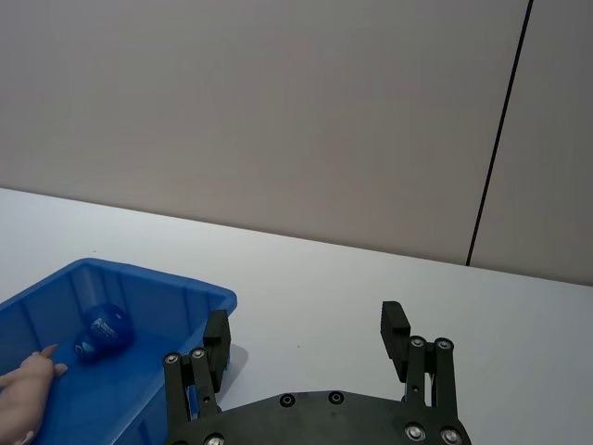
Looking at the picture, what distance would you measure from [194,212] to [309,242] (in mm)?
206

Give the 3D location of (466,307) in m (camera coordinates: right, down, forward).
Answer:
(0.200, 0.098, 0.421)

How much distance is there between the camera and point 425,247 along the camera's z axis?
1.703ft

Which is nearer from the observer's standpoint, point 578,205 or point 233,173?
point 578,205

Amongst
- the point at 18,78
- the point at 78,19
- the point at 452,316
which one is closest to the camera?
the point at 452,316

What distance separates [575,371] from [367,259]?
25.2 cm

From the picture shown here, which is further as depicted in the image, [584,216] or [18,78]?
[18,78]

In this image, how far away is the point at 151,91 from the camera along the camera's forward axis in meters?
0.543

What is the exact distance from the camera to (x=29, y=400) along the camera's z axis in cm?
26.1

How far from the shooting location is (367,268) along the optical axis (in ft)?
1.606

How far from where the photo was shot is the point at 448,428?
10.0cm

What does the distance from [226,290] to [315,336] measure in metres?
0.114

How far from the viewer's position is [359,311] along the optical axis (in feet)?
1.356

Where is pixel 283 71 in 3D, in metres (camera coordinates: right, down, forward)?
(-0.015, -0.198, 0.476)

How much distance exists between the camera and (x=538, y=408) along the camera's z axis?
0.988 ft

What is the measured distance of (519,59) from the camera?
396 mm

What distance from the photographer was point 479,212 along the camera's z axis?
48.0 centimetres

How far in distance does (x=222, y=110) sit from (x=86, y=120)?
255mm

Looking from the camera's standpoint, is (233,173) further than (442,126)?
Yes

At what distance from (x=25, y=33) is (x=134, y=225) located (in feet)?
1.121

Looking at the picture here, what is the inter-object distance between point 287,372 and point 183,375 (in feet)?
0.690

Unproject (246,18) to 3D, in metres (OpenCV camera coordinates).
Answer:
(-0.061, -0.261, 0.462)

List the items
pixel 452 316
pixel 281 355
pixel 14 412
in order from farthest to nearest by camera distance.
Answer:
pixel 452 316 → pixel 281 355 → pixel 14 412
